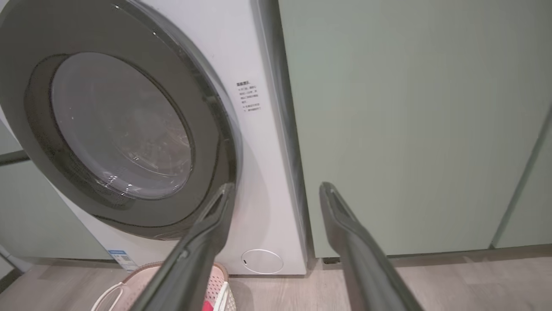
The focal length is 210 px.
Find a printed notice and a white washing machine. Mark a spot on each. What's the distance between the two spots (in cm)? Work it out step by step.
Printed notice: pixel (250, 104), depth ≈ 35.1 cm
White washing machine: pixel (144, 90), depth ≈ 36.1 cm
Gap across the image ≈ 18.7 cm
Depth gap = 36.1 - 35.1 = 1.0 cm
Total distance = √(gap across the image² + depth gap²) = √(18.7² + 1.0²) = 18.7 cm
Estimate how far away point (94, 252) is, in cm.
69.1
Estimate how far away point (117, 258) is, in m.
0.671
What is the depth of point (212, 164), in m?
0.389
